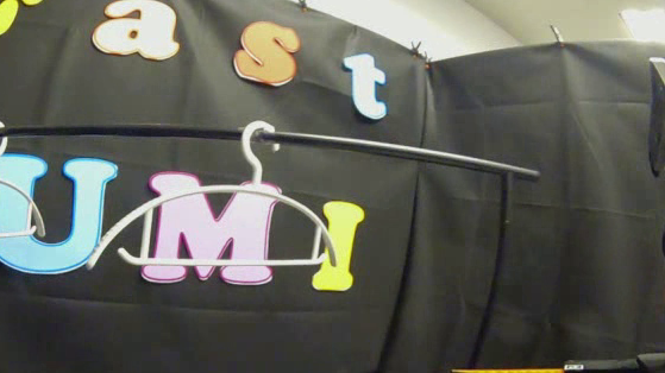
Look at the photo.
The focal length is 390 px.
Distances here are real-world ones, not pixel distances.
Euclidean point (471, 269)–point (136, 284) - 96.6cm
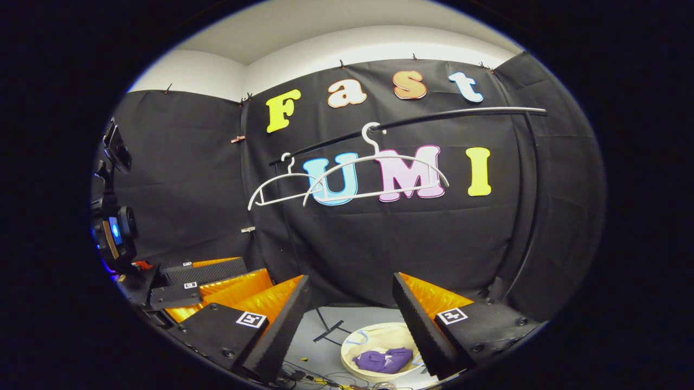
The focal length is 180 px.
Euclidean point (252, 89)–point (372, 73) - 96.6cm
